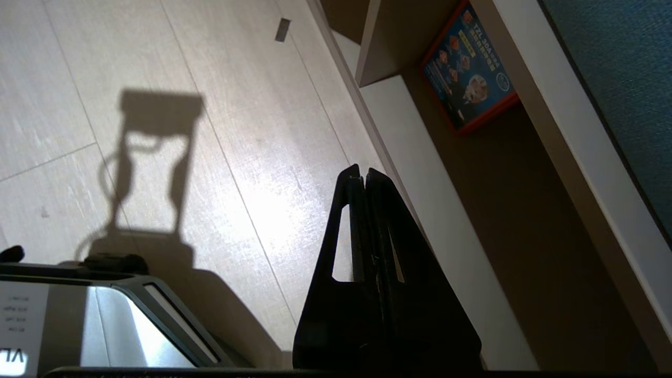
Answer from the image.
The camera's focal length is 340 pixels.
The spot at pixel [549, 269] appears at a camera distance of 547 millimetres.
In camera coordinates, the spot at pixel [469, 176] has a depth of 549 millimetres.
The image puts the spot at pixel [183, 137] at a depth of 614 millimetres.
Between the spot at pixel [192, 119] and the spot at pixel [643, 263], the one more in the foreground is the spot at pixel [643, 263].
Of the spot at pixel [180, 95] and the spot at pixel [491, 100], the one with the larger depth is the spot at pixel [180, 95].
